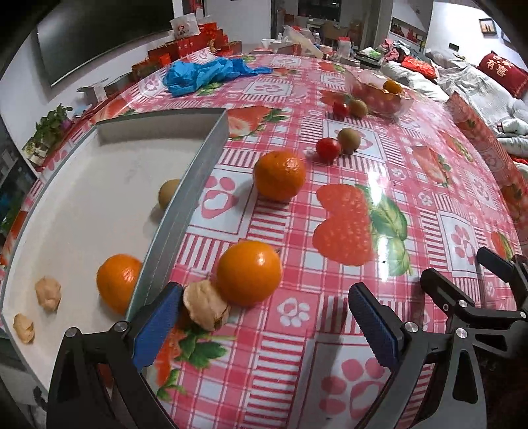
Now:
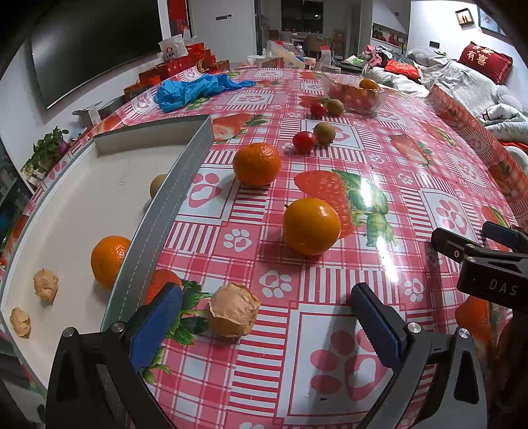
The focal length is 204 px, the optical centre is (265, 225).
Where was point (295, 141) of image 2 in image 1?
[319, 147]
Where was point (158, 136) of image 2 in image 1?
[167, 127]
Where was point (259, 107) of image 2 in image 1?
[278, 100]
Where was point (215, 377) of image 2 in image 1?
[231, 398]
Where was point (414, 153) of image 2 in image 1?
[434, 169]
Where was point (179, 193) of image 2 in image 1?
[192, 201]
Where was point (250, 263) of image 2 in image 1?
hidden
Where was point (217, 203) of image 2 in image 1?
[234, 215]
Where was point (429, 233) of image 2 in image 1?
[441, 262]
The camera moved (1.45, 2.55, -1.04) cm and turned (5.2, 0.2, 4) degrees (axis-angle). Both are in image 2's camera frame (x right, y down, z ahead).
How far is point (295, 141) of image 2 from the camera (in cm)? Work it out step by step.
Same point in image 1: (319, 147)
Lens distortion: too large to triangulate
Depth ≈ 19.0 cm
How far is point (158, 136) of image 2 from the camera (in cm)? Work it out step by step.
Same point in image 1: (167, 127)
Lens distortion: too large to triangulate
Depth ≈ 21.1 cm
